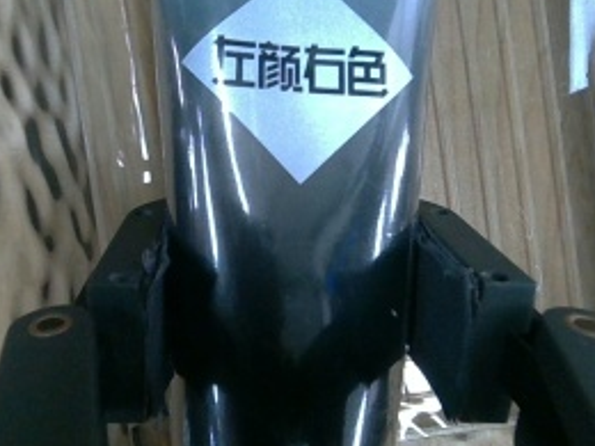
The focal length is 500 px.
**Is the breadth of the silver diamond label smaller than 60 millimetres? Return a boolean.**
True

**Using depth, how far is the silver diamond label at 303,74 from the glossy grey tube at 294,19?**
Roughly 8 millimetres.

**What distance separates the glossy grey tube from the camera?**
Roughly 72 millimetres.

